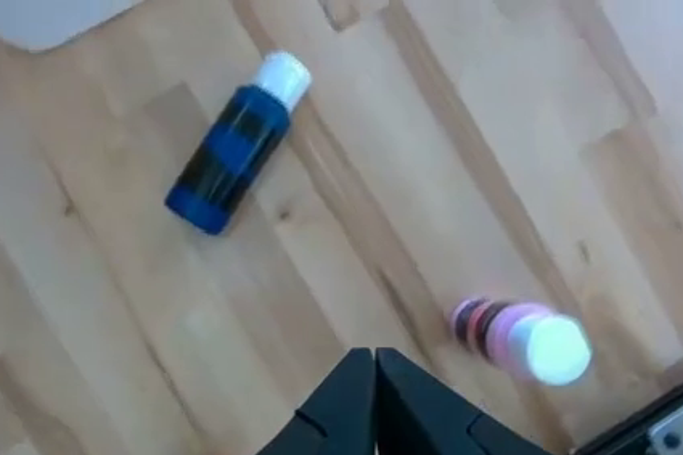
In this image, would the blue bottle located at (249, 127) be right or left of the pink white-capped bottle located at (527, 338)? Left.
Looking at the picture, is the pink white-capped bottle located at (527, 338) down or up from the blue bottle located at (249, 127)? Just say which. Down.
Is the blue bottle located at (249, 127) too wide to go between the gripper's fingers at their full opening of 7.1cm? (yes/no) No.
